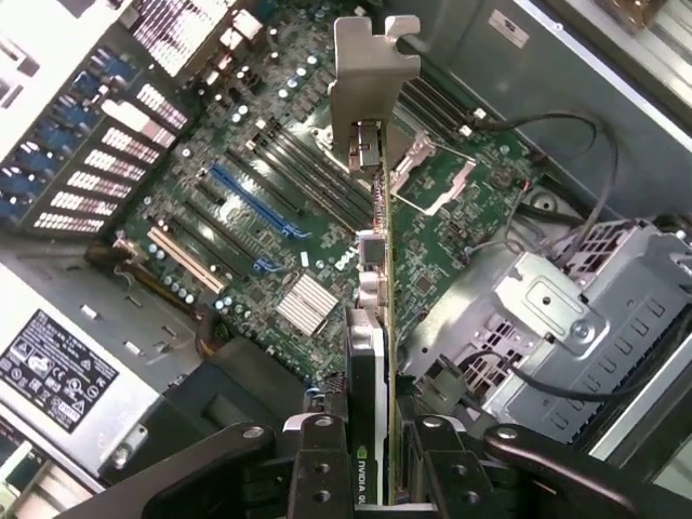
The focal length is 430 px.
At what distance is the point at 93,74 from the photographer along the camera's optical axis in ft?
0.94

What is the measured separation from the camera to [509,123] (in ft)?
1.19

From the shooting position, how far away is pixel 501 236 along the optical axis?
40.6 centimetres

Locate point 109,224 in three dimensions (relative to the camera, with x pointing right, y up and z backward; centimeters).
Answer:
(-22.4, 3.8, -40.2)

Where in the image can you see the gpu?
[368,357]

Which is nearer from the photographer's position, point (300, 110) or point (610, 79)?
point (610, 79)

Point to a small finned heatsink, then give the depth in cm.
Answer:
[306,303], 40.0 cm

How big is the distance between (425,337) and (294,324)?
129 mm

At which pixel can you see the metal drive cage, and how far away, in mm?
(561, 314), 325 mm

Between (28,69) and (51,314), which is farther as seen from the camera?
(28,69)

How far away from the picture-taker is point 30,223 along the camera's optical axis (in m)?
0.31

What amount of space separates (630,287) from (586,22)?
0.636ft

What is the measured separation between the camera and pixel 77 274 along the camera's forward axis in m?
0.32

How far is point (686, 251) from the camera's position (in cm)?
27.3

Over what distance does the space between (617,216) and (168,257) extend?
424 millimetres

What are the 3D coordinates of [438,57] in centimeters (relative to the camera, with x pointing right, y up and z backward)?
(8.6, 19.0, -38.8)

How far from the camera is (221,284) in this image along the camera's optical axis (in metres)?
0.39

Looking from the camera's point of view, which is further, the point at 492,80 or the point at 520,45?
the point at 492,80

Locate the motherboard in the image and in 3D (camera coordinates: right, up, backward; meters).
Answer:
[271, 163], at (-0.068, 0.095, -0.398)

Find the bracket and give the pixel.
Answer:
(374, 65)

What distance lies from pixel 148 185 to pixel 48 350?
0.19 metres

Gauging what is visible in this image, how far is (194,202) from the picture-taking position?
404 millimetres
